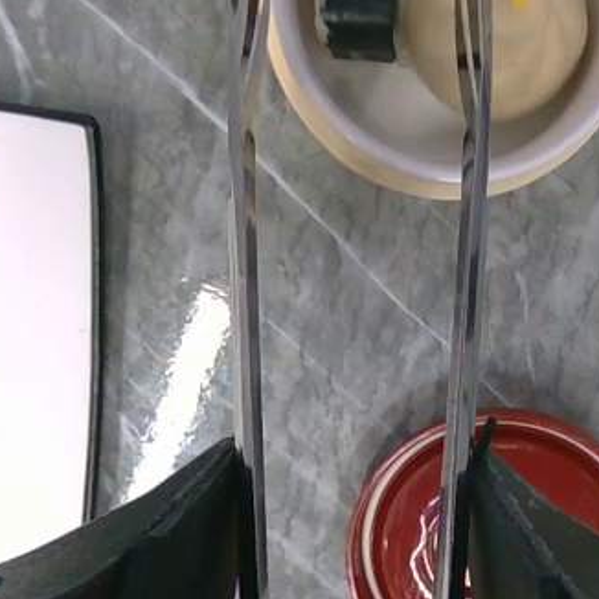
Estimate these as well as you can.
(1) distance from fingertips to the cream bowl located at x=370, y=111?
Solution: ~13.3 cm
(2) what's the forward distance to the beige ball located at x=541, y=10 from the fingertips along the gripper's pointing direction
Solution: ~13.7 cm
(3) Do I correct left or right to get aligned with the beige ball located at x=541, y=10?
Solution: right
